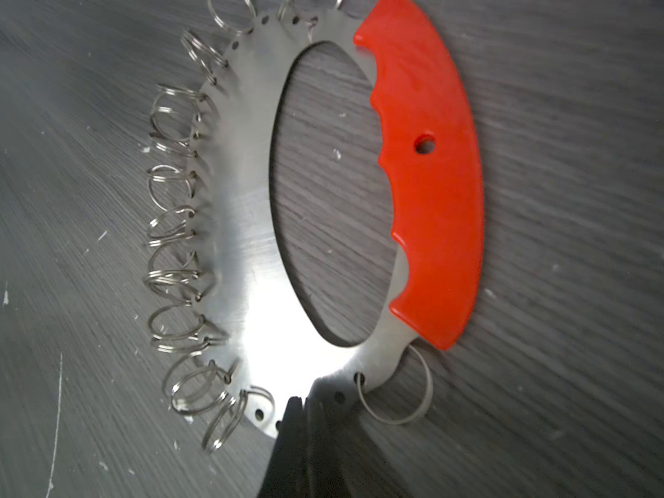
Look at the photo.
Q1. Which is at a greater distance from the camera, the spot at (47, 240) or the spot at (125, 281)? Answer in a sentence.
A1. For the spot at (47, 240) versus the spot at (125, 281), the deeper object is the spot at (47, 240).

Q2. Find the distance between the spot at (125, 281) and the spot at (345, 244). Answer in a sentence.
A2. The actual distance between the spot at (125, 281) and the spot at (345, 244) is close to 12.8 cm.

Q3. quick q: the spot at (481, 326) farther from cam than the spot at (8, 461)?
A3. no

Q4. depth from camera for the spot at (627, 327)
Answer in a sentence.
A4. The distance between the camera and the spot at (627, 327) comes out to 7.4 cm.

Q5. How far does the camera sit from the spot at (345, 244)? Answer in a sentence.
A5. The spot at (345, 244) is at a depth of 10.2 cm.

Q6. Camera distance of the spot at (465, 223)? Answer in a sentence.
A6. The range from the camera to the spot at (465, 223) is 8.3 cm.

